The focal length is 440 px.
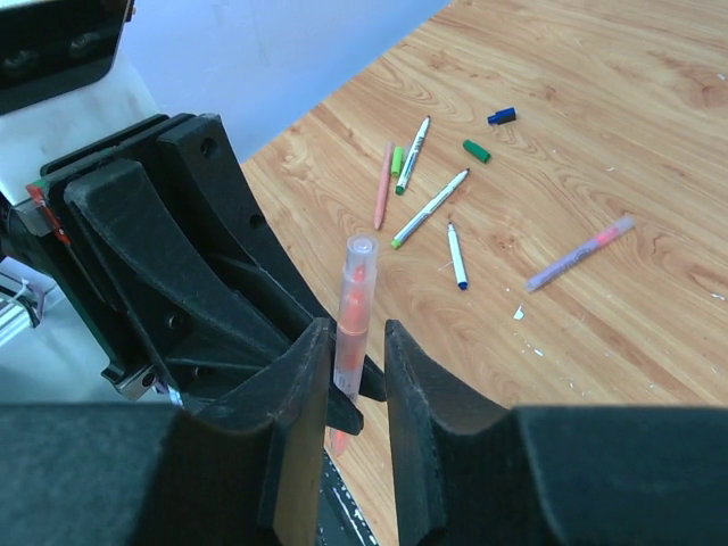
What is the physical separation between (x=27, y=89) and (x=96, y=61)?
21 millimetres

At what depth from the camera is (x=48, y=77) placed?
127mm

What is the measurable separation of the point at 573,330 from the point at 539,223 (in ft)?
0.403

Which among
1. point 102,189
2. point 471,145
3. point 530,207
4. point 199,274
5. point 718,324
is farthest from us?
point 471,145

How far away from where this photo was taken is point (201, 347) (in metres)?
0.170

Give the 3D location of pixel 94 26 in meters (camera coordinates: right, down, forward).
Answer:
(-0.074, -0.068, 0.122)

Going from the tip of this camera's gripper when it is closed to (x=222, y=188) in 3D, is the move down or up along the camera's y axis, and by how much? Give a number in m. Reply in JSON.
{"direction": "up", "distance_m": 0.049}

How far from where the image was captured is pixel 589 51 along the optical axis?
0.561 metres

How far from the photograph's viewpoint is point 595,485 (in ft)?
0.101

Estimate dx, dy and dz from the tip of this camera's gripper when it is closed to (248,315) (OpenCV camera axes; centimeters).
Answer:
(-3.2, -0.4, 0.3)

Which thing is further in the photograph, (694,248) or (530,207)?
(530,207)

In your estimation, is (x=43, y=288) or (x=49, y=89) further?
(x=43, y=288)

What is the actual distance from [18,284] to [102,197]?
2.376ft

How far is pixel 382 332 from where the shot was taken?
46.4cm

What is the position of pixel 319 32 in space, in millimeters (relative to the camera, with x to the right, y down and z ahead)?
(-67, -382, 705)

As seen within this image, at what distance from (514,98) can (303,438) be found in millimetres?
581

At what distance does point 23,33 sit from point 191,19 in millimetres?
590

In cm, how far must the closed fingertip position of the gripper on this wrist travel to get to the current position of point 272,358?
2.6

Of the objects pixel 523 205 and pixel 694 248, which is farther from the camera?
pixel 523 205

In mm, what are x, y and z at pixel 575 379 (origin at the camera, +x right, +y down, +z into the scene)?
(183, 93, 375)

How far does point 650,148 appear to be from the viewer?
461 mm

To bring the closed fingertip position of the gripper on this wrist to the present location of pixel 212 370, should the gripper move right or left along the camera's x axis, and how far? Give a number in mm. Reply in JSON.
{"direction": "left", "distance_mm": 55}

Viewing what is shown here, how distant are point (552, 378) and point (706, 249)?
0.181 metres

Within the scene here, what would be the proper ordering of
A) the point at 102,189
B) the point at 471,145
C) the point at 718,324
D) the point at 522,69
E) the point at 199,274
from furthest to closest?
the point at 522,69 > the point at 471,145 > the point at 718,324 > the point at 199,274 > the point at 102,189

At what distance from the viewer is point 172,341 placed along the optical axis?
168 mm

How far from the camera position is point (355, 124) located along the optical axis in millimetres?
655

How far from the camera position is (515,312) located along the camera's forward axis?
0.424 metres
